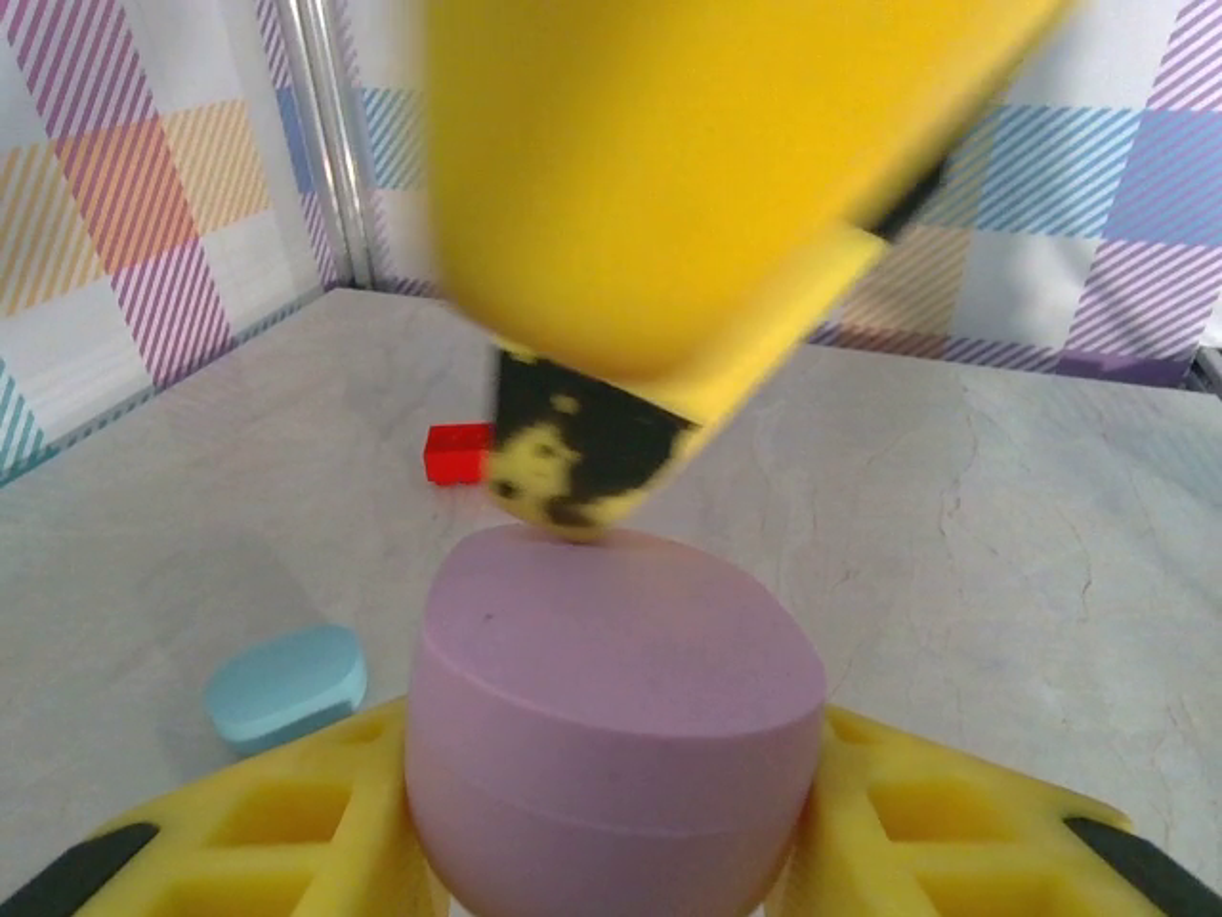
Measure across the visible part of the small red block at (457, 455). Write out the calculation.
Actual size ≈ 3.5 cm
Opposite edges: (457, 425), (457, 484)
Size in the image = 484 - 425 = 59 px
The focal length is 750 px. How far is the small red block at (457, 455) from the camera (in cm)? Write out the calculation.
Distance = focal length * actual size / size in the image = 750 * 3.5 / 59 = 44.5 cm
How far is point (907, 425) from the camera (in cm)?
48.1
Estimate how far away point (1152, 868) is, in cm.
5.3
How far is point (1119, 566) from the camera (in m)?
0.365
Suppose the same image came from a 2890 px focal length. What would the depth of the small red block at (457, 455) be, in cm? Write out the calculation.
Distance = focal length * actual size / size in the image = 2890 * 3.5 / 59 = 171.4 cm
